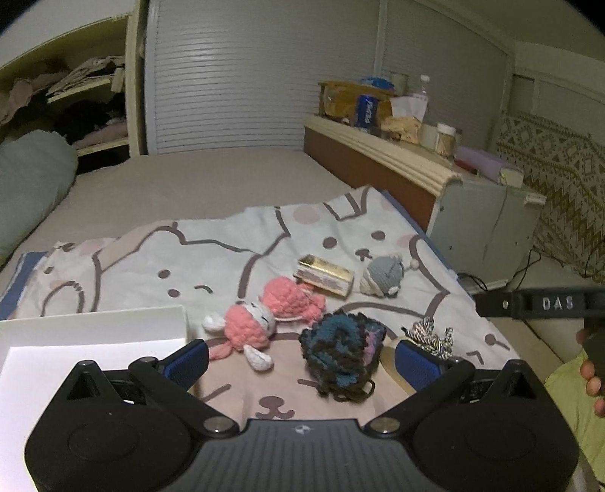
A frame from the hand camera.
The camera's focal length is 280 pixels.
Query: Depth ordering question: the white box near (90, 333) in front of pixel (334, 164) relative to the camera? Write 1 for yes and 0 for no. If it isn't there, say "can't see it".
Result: 1
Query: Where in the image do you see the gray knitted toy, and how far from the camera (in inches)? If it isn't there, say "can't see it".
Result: (382, 275), 14.0 inches
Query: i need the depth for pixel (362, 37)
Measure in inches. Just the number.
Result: 32.3
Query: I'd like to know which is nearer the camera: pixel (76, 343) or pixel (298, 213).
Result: pixel (76, 343)
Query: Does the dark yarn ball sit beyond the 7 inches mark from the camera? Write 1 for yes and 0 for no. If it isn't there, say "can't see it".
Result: 1
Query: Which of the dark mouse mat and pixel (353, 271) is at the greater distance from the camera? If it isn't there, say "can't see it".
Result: can't see it
